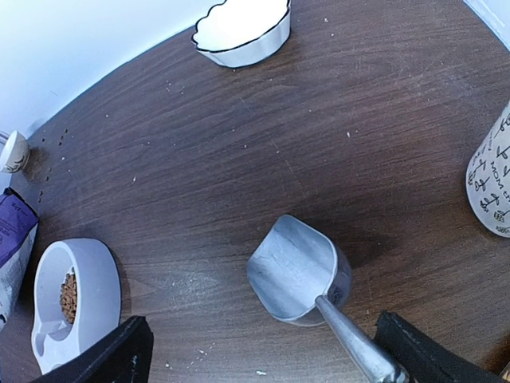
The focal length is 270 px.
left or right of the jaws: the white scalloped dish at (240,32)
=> left
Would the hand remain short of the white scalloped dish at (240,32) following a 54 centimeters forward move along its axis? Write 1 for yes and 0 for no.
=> 0
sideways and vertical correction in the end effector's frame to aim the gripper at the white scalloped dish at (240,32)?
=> 2.9 centimeters to the left / 15.4 centimeters up
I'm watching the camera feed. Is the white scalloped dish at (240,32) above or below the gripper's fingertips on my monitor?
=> above
